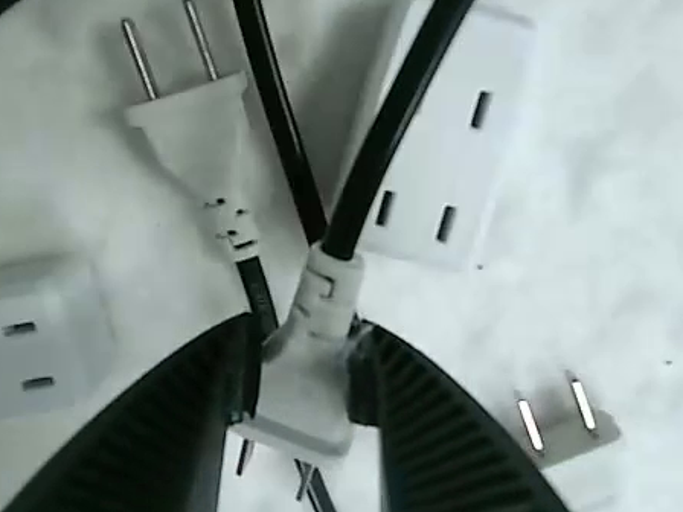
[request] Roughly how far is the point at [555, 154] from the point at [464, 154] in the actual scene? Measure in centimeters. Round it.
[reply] Roughly 3 cm in a straight line.
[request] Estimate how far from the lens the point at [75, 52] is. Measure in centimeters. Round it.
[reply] The camera is 14 cm from the point at [75, 52].
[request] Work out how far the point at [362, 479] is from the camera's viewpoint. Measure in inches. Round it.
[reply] Approximately 7 in.
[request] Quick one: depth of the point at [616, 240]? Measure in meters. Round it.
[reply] It's 0.16 m away.
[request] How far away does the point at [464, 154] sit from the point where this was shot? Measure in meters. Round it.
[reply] The depth is 0.13 m.
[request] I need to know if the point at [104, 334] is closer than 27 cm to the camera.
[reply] Yep.
